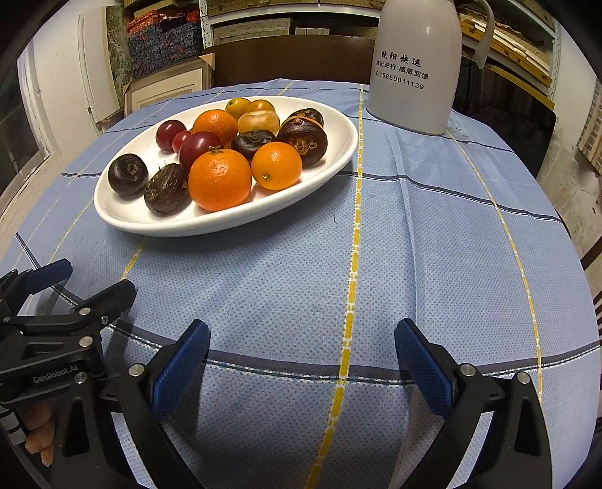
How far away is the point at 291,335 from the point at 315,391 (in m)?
0.032

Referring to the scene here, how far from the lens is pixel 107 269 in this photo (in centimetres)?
13.6

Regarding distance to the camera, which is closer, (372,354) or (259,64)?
(372,354)

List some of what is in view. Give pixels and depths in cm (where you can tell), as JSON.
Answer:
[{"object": "grey jug", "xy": [413, 68]}, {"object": "big orange", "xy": [219, 180], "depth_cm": 13.1}]

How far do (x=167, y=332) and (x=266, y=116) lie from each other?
0.660 feet

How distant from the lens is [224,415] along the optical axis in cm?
8.8

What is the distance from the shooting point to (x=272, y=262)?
0.461ft

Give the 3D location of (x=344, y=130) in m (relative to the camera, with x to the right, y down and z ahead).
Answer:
(0.039, -0.117, 0.190)

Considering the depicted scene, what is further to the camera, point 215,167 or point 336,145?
point 336,145

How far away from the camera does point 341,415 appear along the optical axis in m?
0.088

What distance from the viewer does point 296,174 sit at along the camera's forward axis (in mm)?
151

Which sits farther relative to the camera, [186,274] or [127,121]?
[127,121]

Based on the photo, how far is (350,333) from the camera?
0.114m

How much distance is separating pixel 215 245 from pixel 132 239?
0.082 m

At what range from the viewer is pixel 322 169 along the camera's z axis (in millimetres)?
179

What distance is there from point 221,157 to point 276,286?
0.088 m

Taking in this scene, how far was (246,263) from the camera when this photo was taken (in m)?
0.140

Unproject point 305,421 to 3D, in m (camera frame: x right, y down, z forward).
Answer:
(0.001, 0.076, 0.087)
